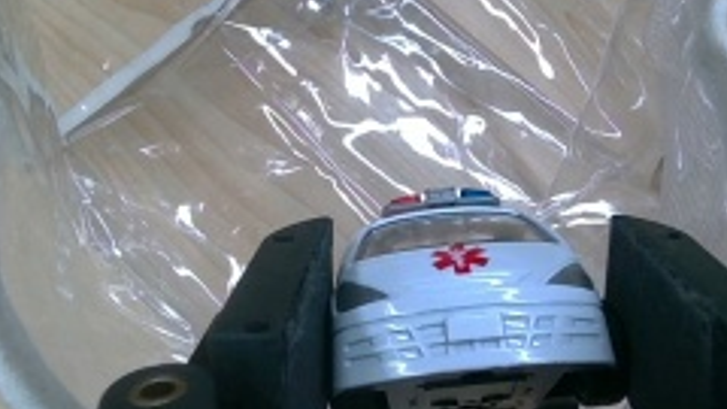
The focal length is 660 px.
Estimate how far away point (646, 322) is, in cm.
8.7
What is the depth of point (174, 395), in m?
0.065
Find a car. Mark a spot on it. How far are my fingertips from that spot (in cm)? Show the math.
Where the fingertips would meet: at (469, 259), depth: about 11.2 cm
Car: at (474, 349), depth: about 8.7 cm
Ahead = object depth - fingertip depth = 8.7 - 11.2 = -2.5 cm
Right of the fingertips: about -0.1 cm
Down from the fingertips: about 1.0 cm
Total distance = sqrt(ahead^2 + right^2 + down^2) = sqrt((-2.5)^2 + (-0.1)^2 + 1.0^2) = 2.7 cm
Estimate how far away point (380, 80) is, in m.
0.315
